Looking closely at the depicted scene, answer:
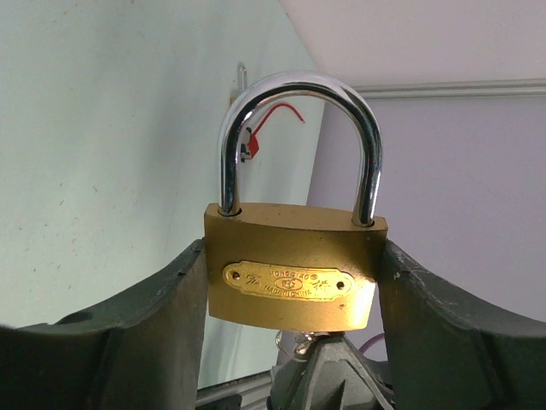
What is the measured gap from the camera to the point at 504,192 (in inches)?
30.25

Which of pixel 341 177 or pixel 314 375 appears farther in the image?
pixel 341 177

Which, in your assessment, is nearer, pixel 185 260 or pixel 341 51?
pixel 185 260

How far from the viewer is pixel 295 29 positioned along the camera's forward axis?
2.554 ft

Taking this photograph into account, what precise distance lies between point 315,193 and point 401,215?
0.229 metres

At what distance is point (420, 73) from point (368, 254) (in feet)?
2.787

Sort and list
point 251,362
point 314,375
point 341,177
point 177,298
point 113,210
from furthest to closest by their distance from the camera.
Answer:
point 341,177 → point 251,362 → point 113,210 → point 314,375 → point 177,298

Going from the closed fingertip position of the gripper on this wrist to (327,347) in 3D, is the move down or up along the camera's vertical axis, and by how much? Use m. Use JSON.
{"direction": "down", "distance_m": 0.049}

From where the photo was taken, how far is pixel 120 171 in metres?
0.425

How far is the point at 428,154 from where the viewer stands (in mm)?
863

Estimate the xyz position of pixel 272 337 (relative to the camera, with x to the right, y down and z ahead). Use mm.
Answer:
(1, 287, 795)

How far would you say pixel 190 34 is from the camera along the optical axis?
19.73 inches

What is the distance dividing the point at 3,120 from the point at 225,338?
1.513 feet

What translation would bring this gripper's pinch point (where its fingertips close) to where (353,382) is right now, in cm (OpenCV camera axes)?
(3.2, 7.4, 4.1)

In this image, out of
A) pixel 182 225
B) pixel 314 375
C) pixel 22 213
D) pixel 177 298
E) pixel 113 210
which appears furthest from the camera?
pixel 182 225

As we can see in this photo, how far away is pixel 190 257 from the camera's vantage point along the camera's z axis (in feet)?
0.410

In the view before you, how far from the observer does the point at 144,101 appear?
0.445 metres

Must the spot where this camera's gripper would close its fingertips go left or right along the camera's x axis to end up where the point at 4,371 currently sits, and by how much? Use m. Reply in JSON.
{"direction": "left", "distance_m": 0.043}

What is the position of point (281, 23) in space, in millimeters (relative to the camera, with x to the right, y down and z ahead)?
(17, -354, 715)

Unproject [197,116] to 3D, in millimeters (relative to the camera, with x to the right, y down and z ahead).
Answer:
(-105, -125, 528)

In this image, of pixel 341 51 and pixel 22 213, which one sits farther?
pixel 341 51

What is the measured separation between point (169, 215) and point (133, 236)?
6.1 cm

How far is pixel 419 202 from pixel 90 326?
86.1 cm

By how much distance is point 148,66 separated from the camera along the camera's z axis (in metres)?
0.446

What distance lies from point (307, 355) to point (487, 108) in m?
0.875

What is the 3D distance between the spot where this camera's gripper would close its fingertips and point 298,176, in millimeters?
702

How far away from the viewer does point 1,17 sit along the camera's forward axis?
31.4cm
